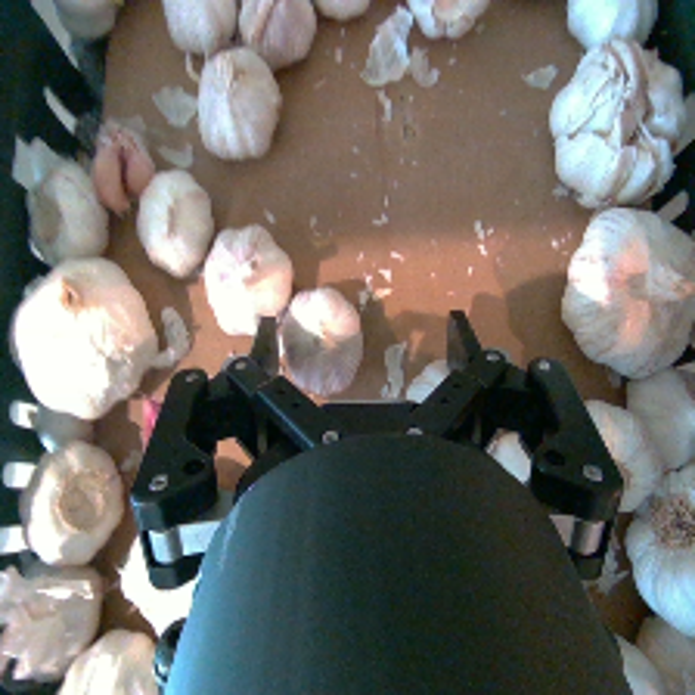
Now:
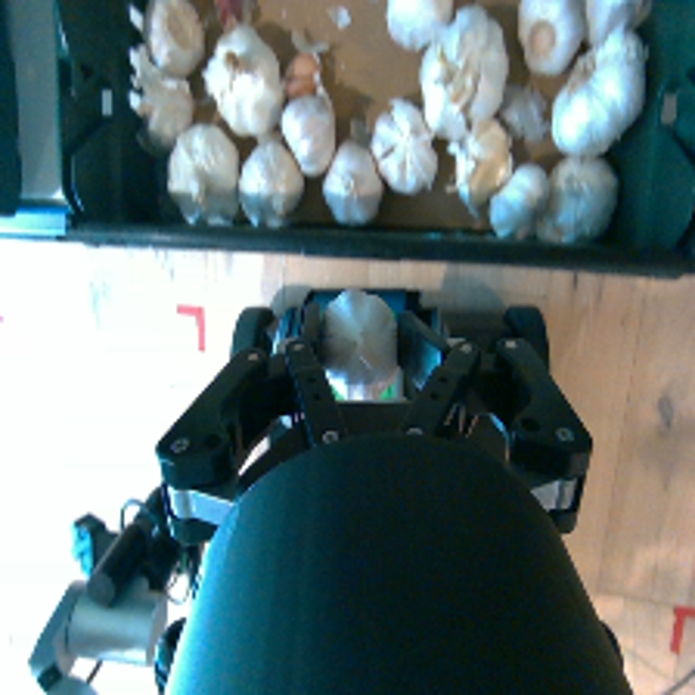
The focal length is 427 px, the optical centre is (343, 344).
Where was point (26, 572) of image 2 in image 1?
out of view
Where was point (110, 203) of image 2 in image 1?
out of view
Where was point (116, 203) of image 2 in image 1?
out of view
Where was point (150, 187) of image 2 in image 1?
out of view
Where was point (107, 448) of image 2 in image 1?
out of view
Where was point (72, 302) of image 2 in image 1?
out of view
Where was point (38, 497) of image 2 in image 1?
out of view
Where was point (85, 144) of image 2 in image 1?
out of view
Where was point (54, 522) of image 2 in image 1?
out of view
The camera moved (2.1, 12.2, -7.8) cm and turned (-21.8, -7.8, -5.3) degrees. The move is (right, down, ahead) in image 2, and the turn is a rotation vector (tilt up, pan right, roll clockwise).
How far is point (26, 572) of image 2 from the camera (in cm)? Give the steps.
Match in image 1: out of view, so can't triangulate
Depth ~ 100.1 cm
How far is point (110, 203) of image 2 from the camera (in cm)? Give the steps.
Match in image 1: out of view, so can't triangulate
Depth ~ 27.4 cm
